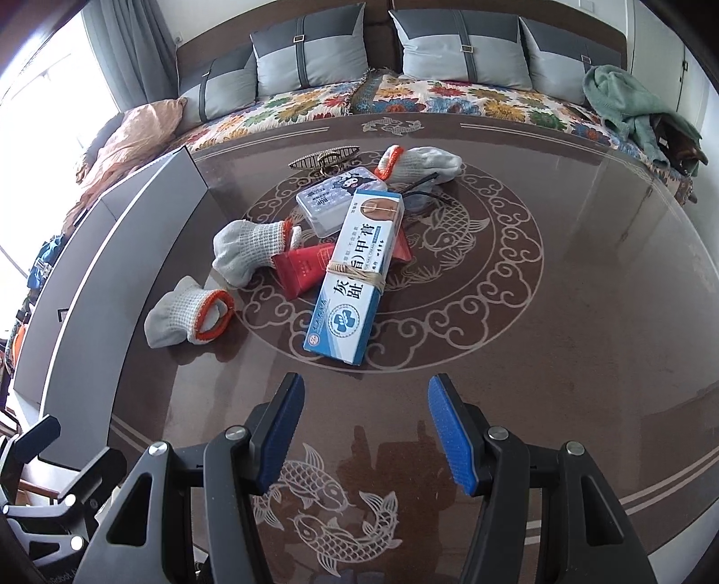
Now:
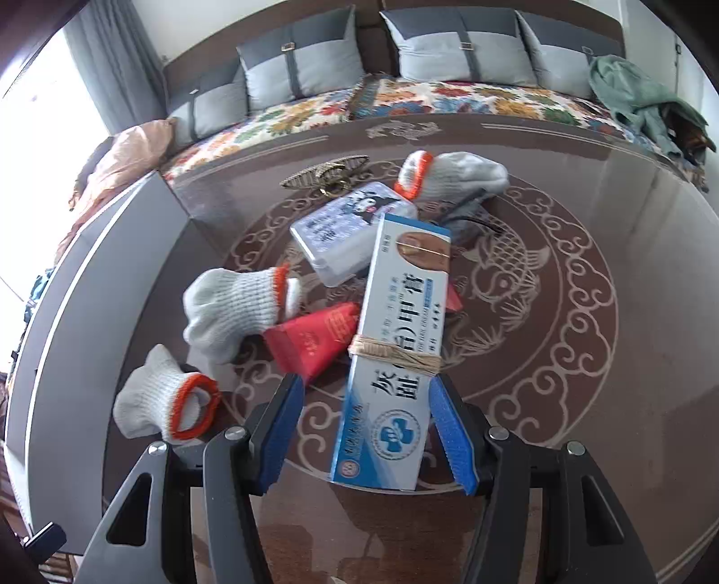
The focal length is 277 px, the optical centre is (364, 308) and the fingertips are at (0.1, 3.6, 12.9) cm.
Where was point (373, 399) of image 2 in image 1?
[333, 297]
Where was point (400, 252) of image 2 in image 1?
[362, 211]
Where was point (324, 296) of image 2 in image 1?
[317, 243]
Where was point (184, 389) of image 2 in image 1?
[208, 301]
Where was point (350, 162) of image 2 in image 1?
[344, 151]
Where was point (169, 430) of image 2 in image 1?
[193, 332]
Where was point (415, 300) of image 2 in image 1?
[367, 239]
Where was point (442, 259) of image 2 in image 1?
[390, 213]
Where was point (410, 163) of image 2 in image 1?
[387, 154]
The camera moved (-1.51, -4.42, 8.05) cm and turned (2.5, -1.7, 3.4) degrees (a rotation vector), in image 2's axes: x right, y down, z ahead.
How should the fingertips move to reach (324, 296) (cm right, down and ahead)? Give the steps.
Same point in image 1: (317, 243)
Lens distortion: too large to triangulate
Depth ≈ 21.1 cm
Right of the camera = (x - centre x) × depth / focal length = (324 - 364) × 21.1 / 277 = -3.0 cm
Down from the camera = (y - centre y) × depth / focal length = (296 - 308) × 21.1 / 277 = -0.9 cm
From the fingertips = (right, down, depth) - fingertips = (-3.0, -0.9, 21.1) - (0.1, 3.6, 12.9) = (-3.1, -4.5, 8.2) cm
Between the fingers? no
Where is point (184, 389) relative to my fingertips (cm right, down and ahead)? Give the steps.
Same point in image 1: (208, 301)
Lens distortion: too large to triangulate
Depth ≈ 14.6 cm
Right of the camera ≈ -11.7 cm
Down from the camera ≈ 5.2 cm
From the fingertips = (right, down, depth) - fingertips = (-11.7, 5.2, 14.6) - (0.1, 3.6, 12.9) = (-11.8, 1.6, 1.7) cm
Between the fingers? no
